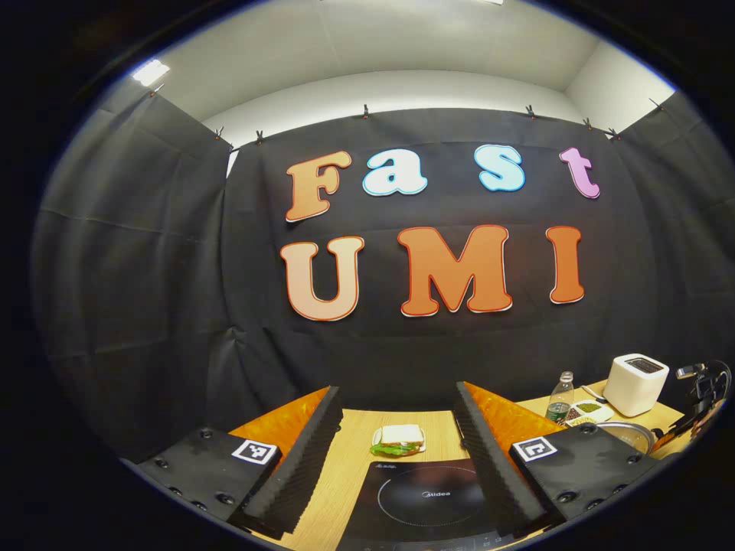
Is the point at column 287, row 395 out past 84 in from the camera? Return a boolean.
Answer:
False
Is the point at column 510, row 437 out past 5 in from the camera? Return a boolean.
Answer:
False
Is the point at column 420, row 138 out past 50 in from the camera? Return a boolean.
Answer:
False
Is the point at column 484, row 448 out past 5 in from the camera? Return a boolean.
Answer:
False
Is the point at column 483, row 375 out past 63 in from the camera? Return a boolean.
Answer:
False
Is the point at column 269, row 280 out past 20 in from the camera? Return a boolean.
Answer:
True
